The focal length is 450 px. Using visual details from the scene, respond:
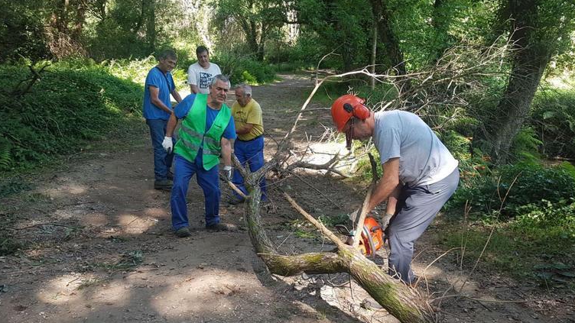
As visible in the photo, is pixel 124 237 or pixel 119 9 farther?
pixel 119 9

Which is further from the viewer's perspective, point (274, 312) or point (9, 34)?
point (9, 34)

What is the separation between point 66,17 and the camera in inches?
704

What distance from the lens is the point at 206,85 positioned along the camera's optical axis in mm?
7485

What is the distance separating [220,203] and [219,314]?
11.5ft

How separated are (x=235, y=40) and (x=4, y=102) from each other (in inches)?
1150

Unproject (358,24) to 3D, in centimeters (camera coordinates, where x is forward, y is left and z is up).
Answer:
(1498, -235, 456)

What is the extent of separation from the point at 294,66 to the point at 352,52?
751 inches

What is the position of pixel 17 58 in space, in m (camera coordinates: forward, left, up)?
(16.28, 9.59, 3.67)

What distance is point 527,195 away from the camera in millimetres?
6015

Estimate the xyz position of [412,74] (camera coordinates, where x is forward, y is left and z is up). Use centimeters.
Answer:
(590, -164, 114)

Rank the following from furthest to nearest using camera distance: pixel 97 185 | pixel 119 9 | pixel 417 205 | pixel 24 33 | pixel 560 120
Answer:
pixel 119 9 → pixel 24 33 → pixel 560 120 → pixel 97 185 → pixel 417 205

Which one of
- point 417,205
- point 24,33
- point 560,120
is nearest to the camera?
point 417,205

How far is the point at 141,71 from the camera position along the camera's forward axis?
1835 cm

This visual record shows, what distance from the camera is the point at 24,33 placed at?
15.6 meters

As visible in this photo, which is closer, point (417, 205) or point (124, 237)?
point (417, 205)

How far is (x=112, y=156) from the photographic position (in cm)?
906

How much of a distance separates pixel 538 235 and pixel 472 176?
76.5 inches

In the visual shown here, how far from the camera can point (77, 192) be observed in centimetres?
680

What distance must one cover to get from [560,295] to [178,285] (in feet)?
11.8

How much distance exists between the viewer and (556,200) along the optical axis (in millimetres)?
5803

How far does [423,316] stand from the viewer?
2924 mm

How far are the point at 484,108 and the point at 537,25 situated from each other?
70.8 inches
